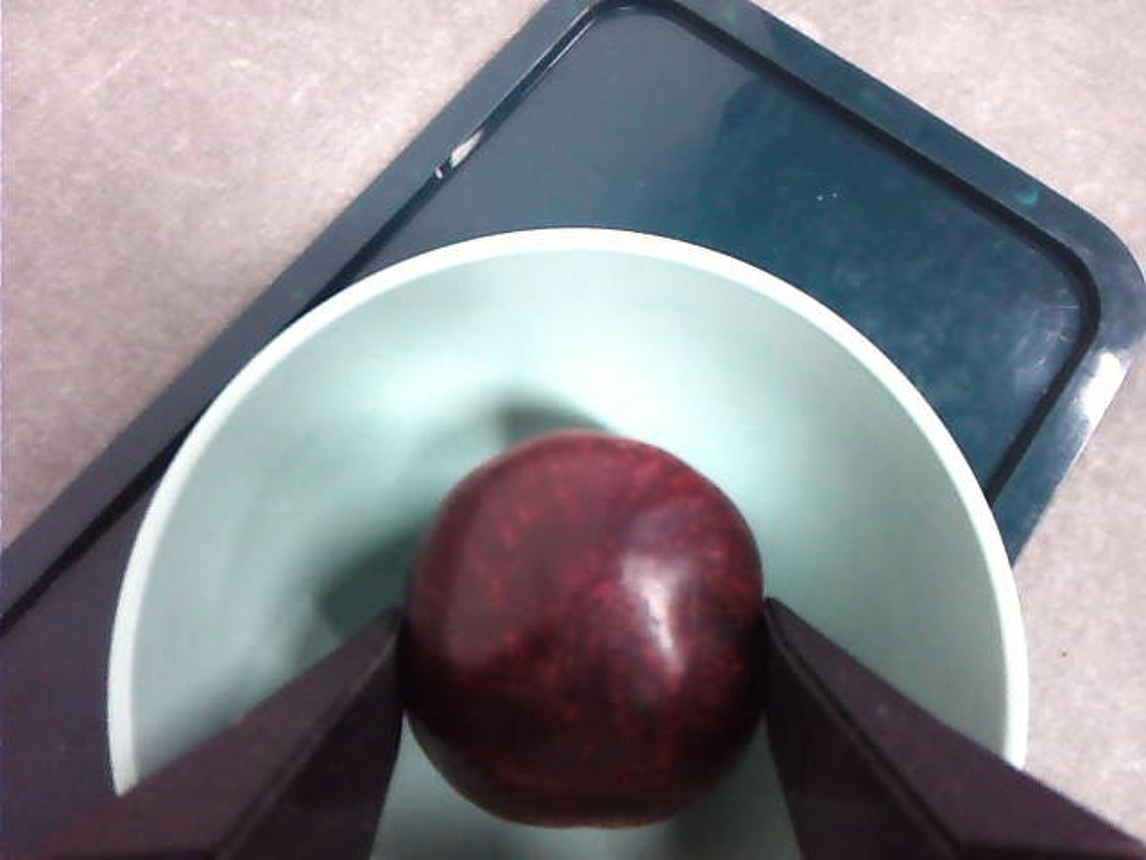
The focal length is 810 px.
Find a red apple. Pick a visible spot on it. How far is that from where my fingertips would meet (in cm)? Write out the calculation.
Where the fingertips would meet: at (593, 626), depth ≈ 12.3 cm
Red apple: at (586, 586), depth ≈ 10.4 cm
Ahead = object depth − fingertip depth = 10.4 − 12.3 = -1.9 cm
Right of the fingertips ≈ -0.1 cm
Down from the fingertips ≈ -1.0 cm
Distance = √(ahead² + right² + down²) = √((-1.9)² + (-0.1)² + (-1.0)²) = 2.1 cm
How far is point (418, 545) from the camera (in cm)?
12.1
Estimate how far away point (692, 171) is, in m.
0.199
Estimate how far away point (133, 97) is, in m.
0.204
